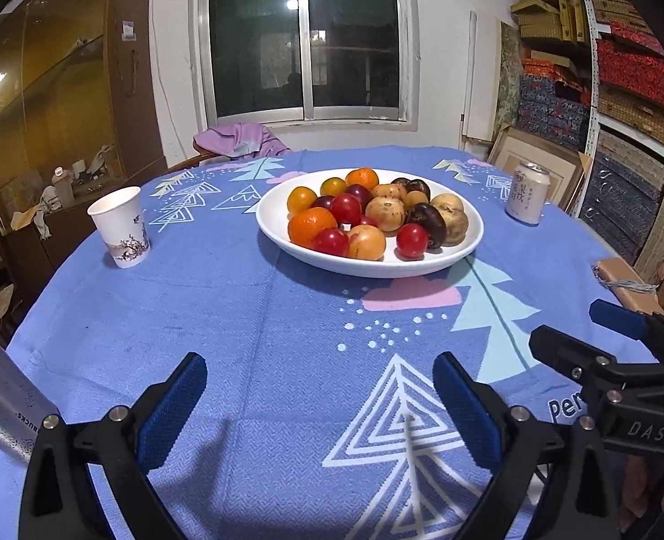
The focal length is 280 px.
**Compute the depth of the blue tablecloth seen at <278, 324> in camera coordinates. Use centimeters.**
20.7

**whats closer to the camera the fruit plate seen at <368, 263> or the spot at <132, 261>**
fruit plate seen at <368, 263>

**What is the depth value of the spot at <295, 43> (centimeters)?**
110.0

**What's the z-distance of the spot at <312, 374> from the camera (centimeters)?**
17.3

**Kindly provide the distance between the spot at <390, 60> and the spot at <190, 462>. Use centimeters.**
173.1

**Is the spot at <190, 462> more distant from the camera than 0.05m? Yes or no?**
yes

